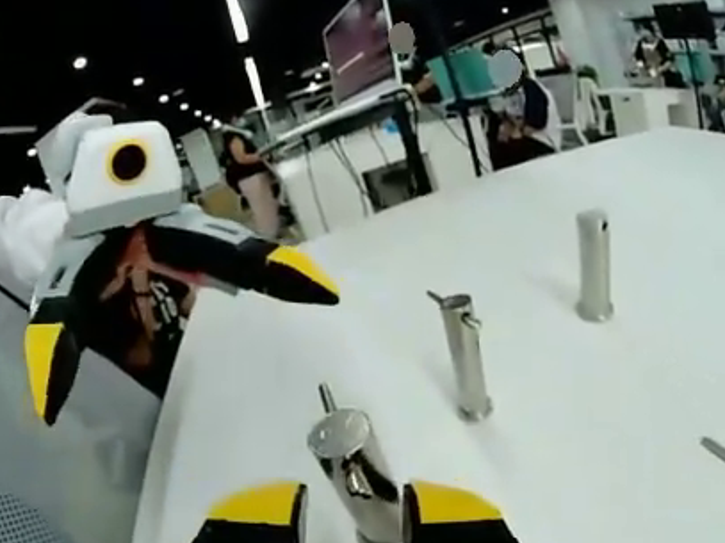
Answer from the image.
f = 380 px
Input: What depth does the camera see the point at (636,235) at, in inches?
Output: 10.8
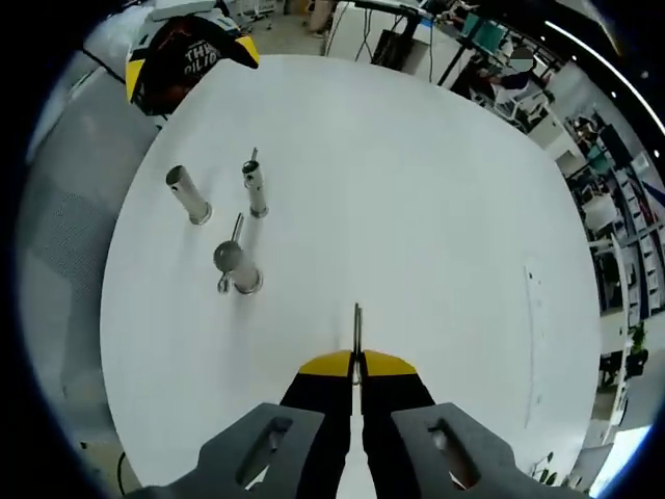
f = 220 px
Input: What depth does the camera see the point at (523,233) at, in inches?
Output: 11.4
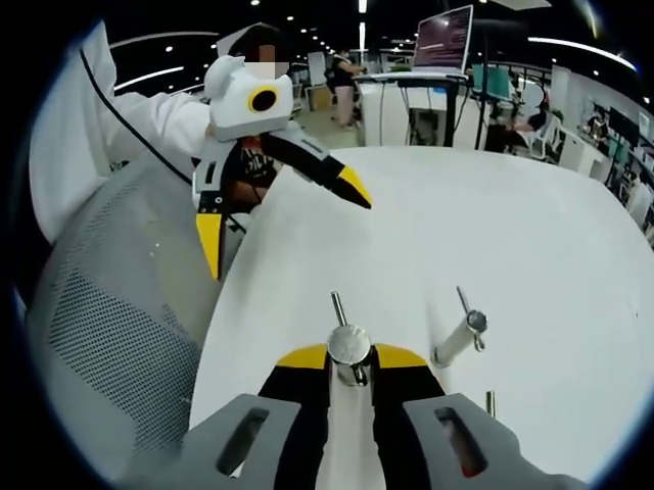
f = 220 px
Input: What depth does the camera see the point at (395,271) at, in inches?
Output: 7.7
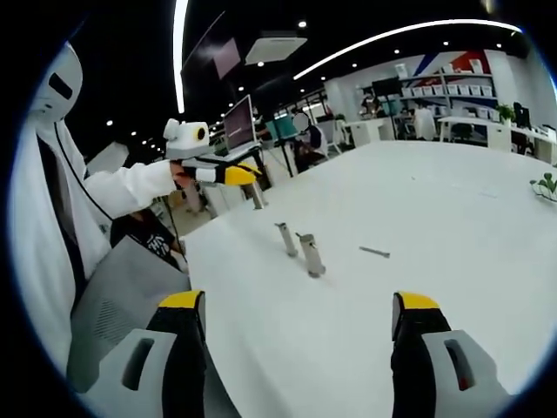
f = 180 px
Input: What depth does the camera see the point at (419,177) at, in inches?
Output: 16.9
